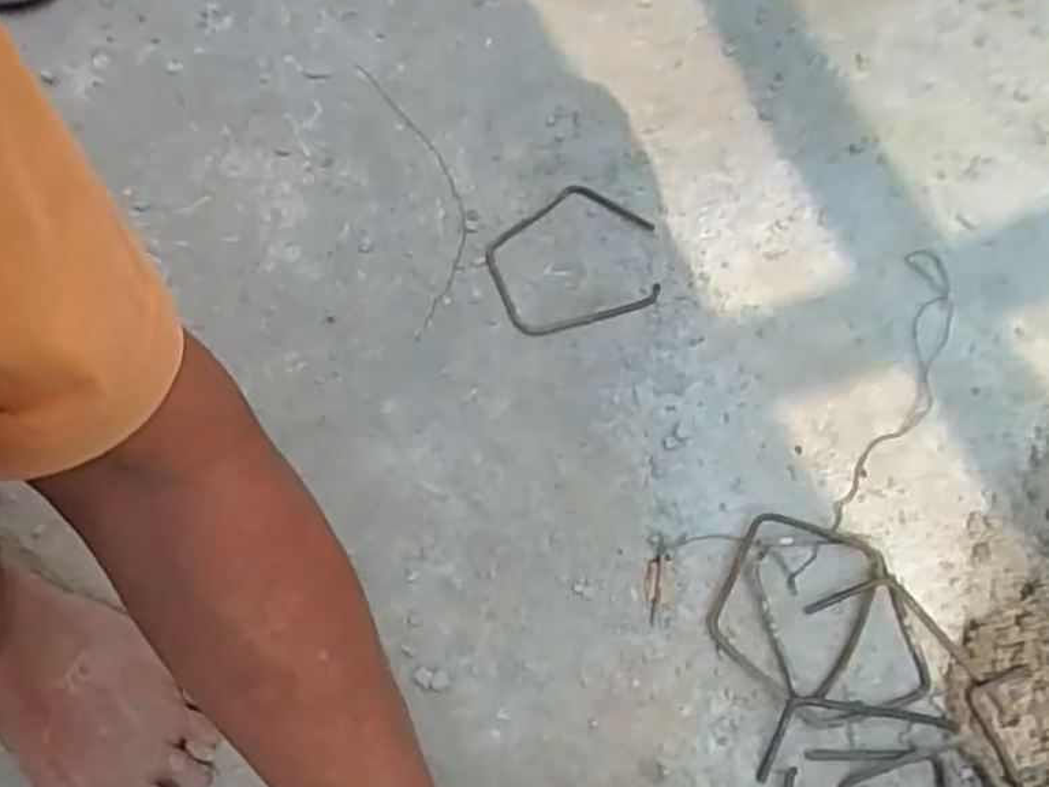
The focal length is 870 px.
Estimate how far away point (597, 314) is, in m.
0.575
